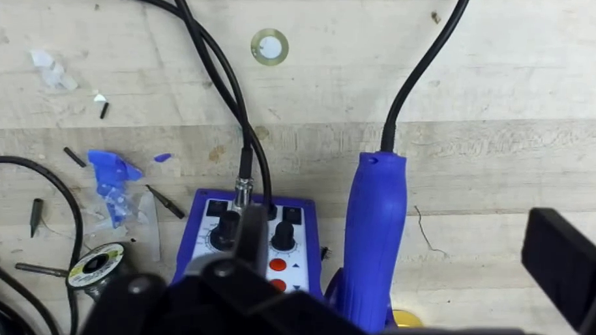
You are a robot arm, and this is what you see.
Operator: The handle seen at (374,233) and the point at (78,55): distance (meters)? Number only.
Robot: 0.242
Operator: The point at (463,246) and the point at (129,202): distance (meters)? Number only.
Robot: 0.300
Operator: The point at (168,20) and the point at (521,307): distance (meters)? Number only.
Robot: 0.432
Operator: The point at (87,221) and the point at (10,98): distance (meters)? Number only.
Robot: 0.116
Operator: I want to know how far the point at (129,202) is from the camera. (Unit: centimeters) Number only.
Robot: 39.9
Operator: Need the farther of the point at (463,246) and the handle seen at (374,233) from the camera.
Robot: point at (463,246)
